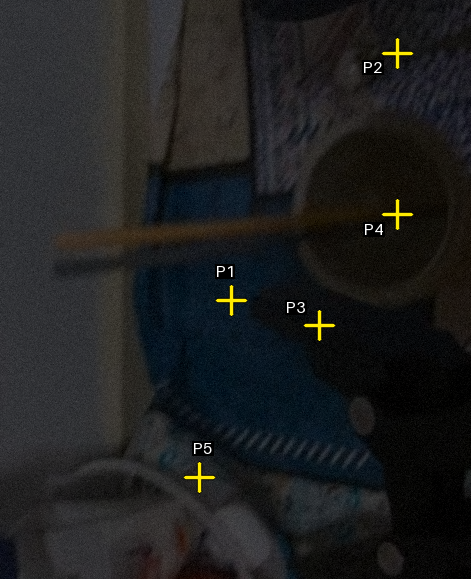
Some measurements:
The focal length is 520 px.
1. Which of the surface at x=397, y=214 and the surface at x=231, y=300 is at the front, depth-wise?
The surface at x=397, y=214
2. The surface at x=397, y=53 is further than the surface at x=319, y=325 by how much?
Around 211 mm
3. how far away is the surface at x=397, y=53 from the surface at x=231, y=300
Around 219 mm
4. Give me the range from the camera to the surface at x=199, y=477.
Around 343 mm
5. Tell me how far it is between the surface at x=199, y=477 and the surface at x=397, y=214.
Around 210 mm
